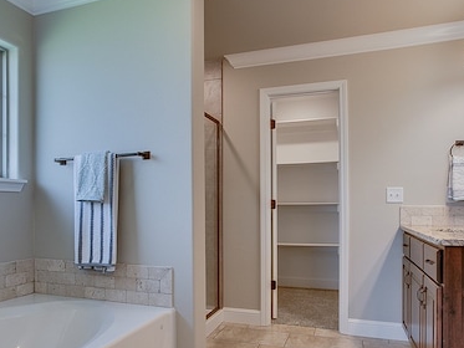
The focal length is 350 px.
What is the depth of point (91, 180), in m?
1.99
